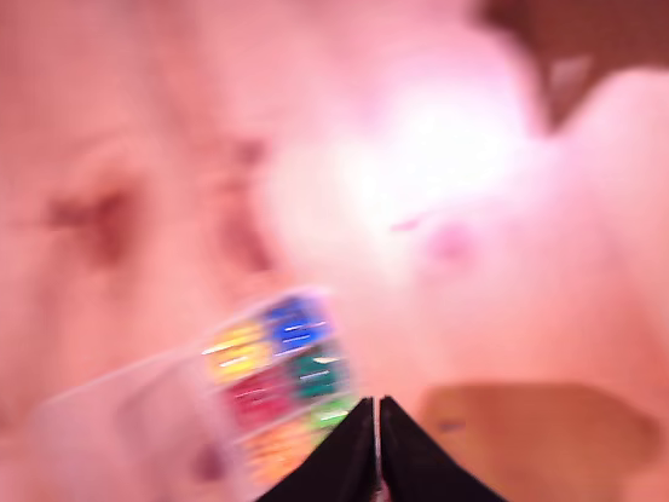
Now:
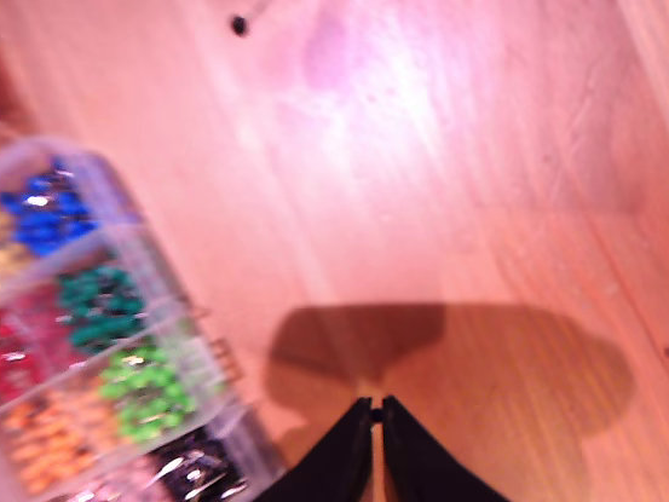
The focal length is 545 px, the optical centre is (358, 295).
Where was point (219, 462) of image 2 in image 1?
hidden
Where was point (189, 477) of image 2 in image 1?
hidden
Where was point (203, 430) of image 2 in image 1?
hidden
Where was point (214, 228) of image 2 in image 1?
[375, 335]
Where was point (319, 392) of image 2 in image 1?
[432, 435]
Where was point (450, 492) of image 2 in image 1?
on the gripper
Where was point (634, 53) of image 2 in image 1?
[623, 249]
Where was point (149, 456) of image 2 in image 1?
hidden
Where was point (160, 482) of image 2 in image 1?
hidden
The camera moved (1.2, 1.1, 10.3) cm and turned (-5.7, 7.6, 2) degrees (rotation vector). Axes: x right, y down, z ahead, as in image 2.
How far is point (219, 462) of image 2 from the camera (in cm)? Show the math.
Same point in image 1: hidden, so can't triangulate
Estimated depth: about 14.0 cm
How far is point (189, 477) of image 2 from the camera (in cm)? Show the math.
Same point in image 1: hidden, so can't triangulate
Estimated depth: about 14.2 cm
